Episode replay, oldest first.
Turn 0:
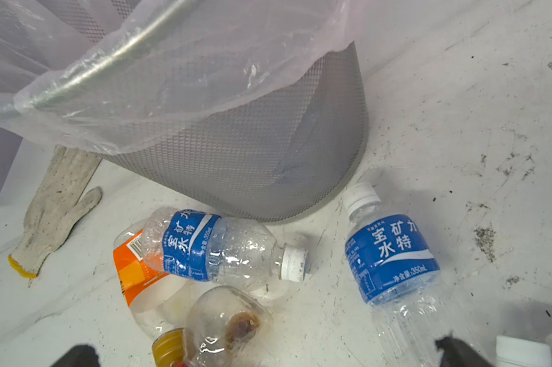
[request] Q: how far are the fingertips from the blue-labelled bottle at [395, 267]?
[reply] about 8.0 inches
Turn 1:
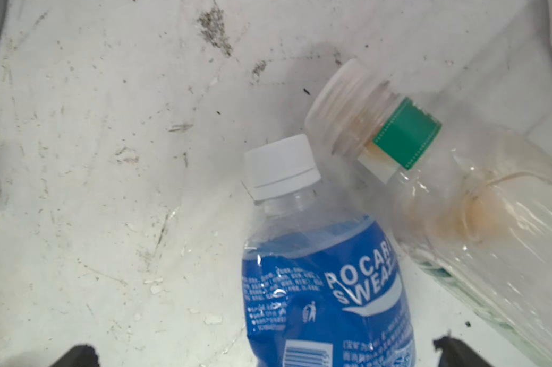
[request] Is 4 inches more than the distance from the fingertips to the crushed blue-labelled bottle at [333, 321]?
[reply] yes
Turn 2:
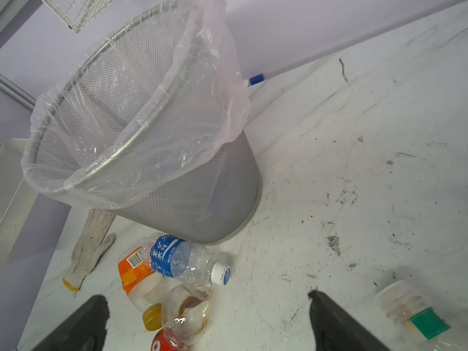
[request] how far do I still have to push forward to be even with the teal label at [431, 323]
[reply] about 2.5 inches
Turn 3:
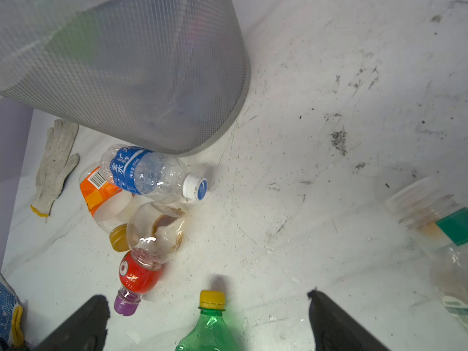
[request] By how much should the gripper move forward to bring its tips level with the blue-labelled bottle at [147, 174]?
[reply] about 7.8 inches
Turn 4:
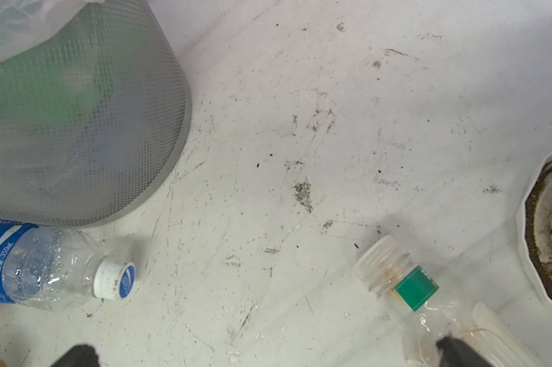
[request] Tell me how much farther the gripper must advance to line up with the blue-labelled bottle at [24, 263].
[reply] about 6.3 inches
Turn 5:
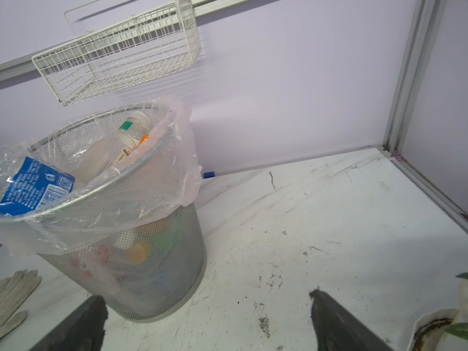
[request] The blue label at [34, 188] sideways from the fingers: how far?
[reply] left 7.5 inches
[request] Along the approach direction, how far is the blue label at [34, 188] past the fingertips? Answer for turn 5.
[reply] about 6.2 inches
